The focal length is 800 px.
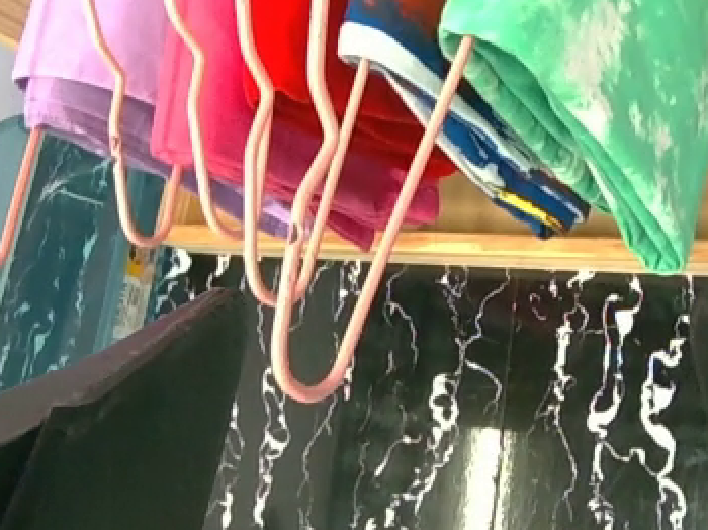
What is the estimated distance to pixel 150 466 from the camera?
0.114 meters

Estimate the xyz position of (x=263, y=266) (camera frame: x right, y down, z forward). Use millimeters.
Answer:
(-83, 0, 777)

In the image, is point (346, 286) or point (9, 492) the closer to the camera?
point (9, 492)

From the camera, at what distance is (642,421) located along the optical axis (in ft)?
1.851

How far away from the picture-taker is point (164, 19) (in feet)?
1.359

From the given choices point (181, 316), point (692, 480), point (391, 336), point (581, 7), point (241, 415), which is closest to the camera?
point (181, 316)

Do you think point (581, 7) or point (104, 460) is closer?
point (104, 460)

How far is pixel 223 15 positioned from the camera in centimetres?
37.5

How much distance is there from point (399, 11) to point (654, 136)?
0.139 metres

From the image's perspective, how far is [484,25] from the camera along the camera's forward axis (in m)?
0.274

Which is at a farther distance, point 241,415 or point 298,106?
point 241,415

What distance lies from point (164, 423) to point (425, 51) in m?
0.243

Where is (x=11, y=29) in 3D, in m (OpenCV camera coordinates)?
(-0.242, -0.169, 0.593)

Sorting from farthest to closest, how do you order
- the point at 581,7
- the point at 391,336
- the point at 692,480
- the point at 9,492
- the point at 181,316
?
1. the point at 391,336
2. the point at 692,480
3. the point at 581,7
4. the point at 181,316
5. the point at 9,492

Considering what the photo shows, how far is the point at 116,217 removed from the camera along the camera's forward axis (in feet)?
2.875

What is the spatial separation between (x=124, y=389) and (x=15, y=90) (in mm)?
1031

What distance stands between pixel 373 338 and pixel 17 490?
0.611 metres

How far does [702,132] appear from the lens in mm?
422

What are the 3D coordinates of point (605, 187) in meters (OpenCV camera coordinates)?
(0.125, -0.039, 0.381)

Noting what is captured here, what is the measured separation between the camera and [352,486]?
2.200ft

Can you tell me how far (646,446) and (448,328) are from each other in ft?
0.601

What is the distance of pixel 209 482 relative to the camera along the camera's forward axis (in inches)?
5.47

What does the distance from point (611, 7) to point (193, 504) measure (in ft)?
0.883
